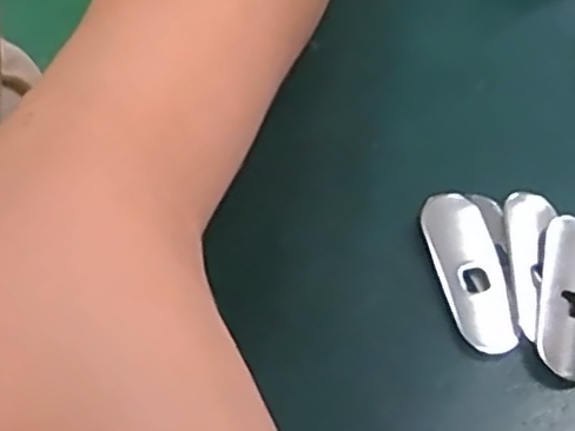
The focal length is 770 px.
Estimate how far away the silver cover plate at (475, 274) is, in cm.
22.5
